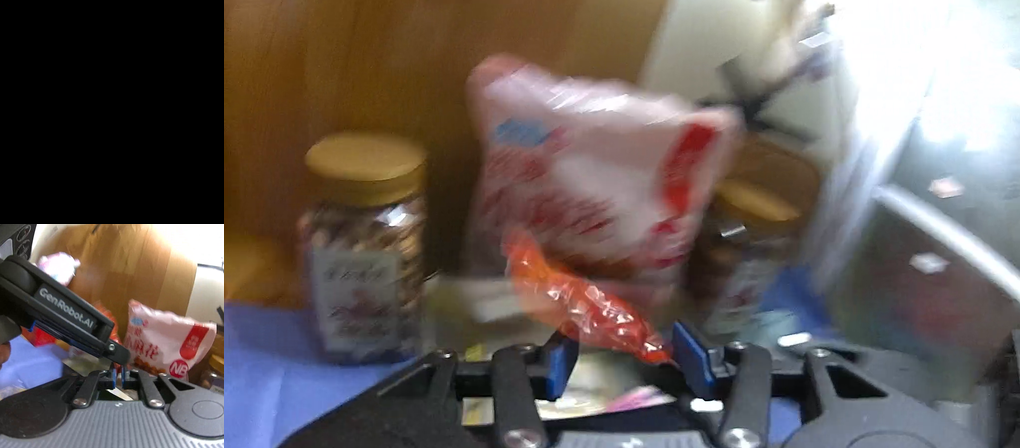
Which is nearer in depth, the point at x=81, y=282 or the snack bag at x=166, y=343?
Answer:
snack bag at x=166, y=343
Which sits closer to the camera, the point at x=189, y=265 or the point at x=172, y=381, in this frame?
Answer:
point at x=172, y=381
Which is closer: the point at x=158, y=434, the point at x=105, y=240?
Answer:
point at x=158, y=434
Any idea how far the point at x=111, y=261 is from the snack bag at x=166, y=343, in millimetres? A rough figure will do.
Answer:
308
